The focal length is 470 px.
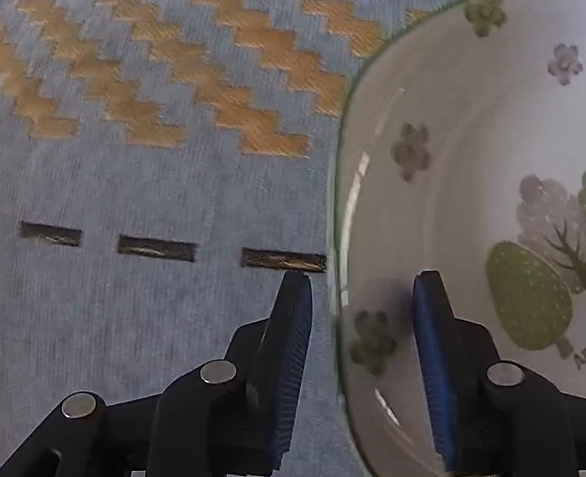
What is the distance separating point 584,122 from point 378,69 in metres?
0.084

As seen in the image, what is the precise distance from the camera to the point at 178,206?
0.467 ft

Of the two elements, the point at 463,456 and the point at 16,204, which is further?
the point at 16,204

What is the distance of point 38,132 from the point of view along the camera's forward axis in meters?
0.144

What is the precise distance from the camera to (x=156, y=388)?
0.138 meters

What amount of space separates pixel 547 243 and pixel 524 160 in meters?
0.028

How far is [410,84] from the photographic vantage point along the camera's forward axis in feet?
0.369

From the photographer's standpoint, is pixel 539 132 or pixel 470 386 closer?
pixel 470 386

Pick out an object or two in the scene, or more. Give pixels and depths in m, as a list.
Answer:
- white dish (575, 237): 0.132 m
- blue woven placemat (122, 191): 0.143 m

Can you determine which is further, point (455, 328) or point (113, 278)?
point (113, 278)

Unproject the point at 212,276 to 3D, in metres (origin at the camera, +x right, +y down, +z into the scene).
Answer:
(-0.025, 0.012, 0.141)

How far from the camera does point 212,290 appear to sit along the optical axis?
140mm

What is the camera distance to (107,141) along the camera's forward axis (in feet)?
0.473

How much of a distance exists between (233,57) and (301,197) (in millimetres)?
53

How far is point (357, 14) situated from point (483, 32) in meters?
0.047

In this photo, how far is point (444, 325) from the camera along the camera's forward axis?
0.304 ft

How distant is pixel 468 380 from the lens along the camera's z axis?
0.078m

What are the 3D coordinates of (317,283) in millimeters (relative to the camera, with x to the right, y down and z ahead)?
(7, 14, 141)
